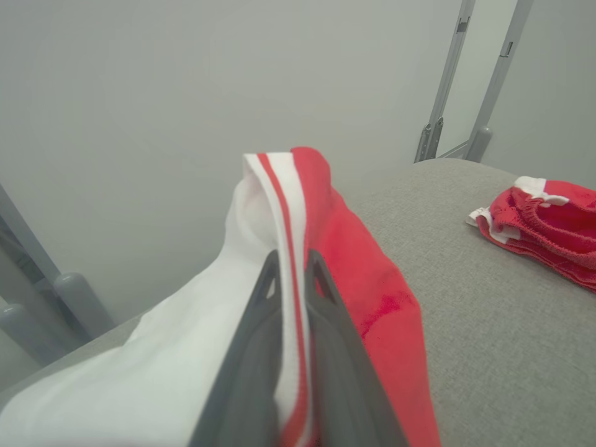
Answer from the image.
Q1. what is distance of the spot at (454,181) to the camera
(in cm)
A1. 41

Q2. Estimate depth: the spot at (453,65). (in cm)
A2. 83

Q3. Check the photo: how much farther is the spot at (383,143) than the spot at (284,100) in cm?
A3. 29

Q4. Which is nearer to the camera, would you say: the spot at (488,176) or the spot at (393,133)?
A4. spot at (488,176)

Q5. Not the pixel distance, the real one: how far is the spot at (453,65) from the spot at (284,100) in cm?
A5. 59

Q6. Measure the spot at (488,176) to the spot at (42,118), straight line. (in cm)
A6. 56

